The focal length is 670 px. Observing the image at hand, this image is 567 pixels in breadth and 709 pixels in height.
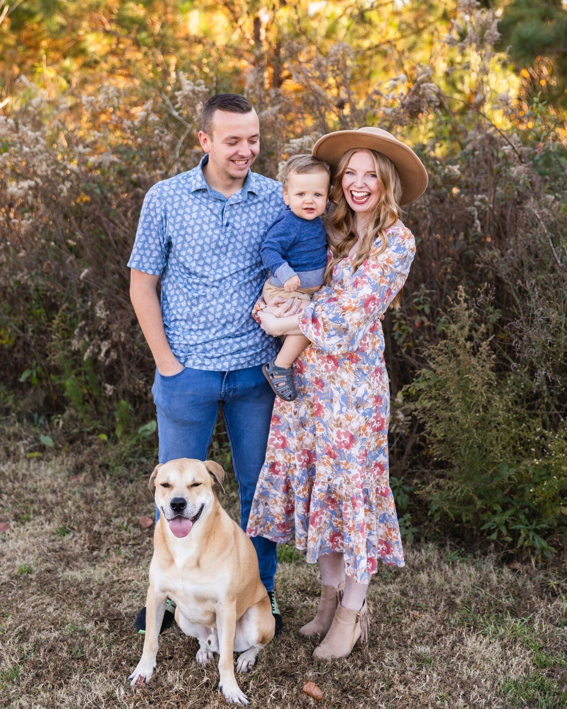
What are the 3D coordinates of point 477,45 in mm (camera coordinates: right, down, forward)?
(1395, -2217, 4816)

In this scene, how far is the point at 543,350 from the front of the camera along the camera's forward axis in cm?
407

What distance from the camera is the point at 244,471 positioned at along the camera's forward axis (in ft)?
11.4

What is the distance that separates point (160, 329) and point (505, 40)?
6.95 meters

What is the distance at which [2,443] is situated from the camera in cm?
588

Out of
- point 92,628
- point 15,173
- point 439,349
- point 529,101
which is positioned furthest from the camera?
point 529,101

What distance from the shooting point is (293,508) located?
133 inches

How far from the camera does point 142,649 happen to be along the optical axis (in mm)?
3365

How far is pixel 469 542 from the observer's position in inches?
173

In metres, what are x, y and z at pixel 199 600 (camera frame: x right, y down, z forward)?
(-0.37, 1.08, 2.95)

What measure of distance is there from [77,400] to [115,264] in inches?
48.0

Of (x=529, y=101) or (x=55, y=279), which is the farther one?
(x=529, y=101)

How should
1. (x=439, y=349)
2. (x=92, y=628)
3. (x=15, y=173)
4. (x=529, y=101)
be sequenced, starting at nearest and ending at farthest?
(x=92, y=628) → (x=439, y=349) → (x=15, y=173) → (x=529, y=101)

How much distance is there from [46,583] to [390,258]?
280cm

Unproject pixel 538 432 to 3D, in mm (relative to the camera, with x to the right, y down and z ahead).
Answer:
(1566, 475, 4113)

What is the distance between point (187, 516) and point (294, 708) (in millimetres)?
994

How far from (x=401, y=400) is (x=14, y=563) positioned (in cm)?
270

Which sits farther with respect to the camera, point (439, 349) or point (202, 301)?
point (439, 349)

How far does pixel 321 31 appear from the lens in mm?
9281

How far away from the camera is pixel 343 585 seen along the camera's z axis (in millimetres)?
3438

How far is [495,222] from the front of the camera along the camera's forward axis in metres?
4.65

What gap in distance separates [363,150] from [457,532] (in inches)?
104

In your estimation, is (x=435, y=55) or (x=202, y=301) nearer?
(x=202, y=301)
